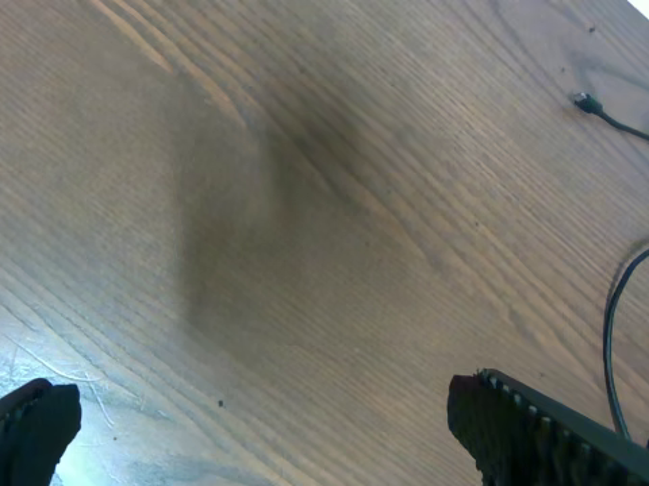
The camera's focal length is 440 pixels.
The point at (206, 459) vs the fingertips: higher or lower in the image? lower
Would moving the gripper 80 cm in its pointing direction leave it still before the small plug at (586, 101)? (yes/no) no
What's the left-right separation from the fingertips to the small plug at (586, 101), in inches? right by 11.0
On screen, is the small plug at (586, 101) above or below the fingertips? above
